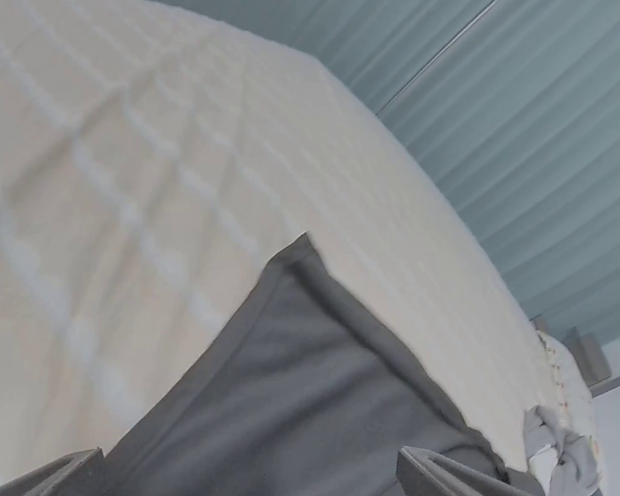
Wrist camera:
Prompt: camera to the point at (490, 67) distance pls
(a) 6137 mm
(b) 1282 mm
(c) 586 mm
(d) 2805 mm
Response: (b) 1282 mm

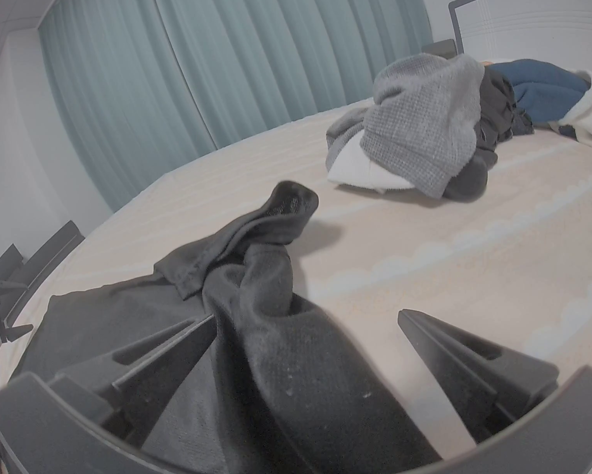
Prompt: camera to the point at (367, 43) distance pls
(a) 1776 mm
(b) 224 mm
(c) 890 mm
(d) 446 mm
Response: (c) 890 mm

